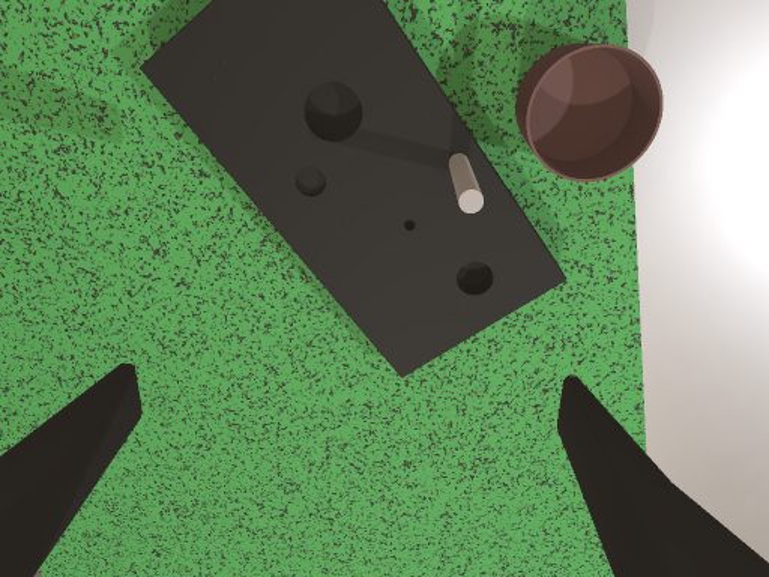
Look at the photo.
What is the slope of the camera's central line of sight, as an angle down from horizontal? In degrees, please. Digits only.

65

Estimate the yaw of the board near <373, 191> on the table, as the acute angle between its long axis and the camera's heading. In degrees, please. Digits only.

41

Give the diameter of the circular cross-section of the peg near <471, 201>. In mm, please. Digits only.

8

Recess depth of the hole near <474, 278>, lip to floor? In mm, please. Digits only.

10

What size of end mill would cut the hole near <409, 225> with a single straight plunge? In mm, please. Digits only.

5

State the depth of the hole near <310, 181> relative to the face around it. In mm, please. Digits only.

3

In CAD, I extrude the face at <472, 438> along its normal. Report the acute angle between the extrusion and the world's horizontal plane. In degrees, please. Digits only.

90

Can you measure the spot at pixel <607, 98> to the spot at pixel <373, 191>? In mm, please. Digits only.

98

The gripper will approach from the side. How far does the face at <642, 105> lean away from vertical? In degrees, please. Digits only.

2

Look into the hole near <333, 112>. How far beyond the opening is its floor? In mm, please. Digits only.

10

